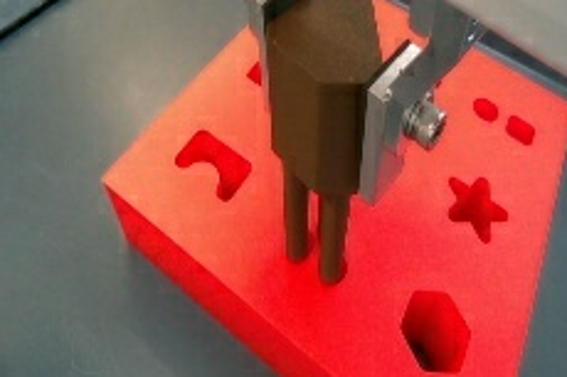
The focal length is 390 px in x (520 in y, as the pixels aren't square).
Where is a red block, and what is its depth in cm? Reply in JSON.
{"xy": [403, 375], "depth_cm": 17.9}
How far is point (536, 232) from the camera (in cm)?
22.3
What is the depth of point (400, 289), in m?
0.199
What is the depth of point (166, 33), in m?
0.351
